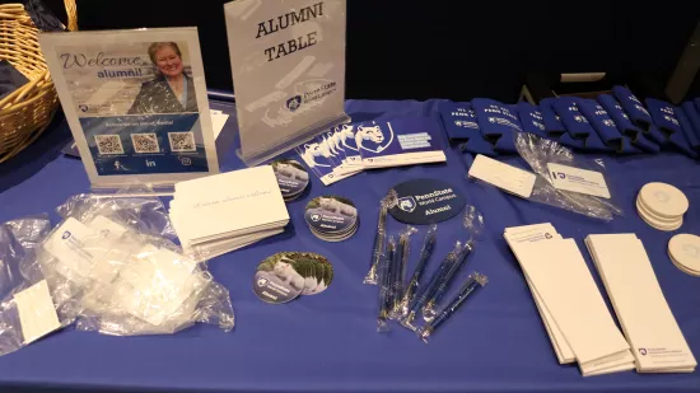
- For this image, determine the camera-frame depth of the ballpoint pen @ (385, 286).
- 1.156 metres
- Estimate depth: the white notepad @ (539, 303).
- 1.137 metres
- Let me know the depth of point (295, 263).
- 1.173 metres
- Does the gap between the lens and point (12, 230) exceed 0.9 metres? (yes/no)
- yes
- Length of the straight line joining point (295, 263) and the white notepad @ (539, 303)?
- 0.337 metres
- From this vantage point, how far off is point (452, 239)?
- 1.223 metres
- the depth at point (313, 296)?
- 1.150 metres
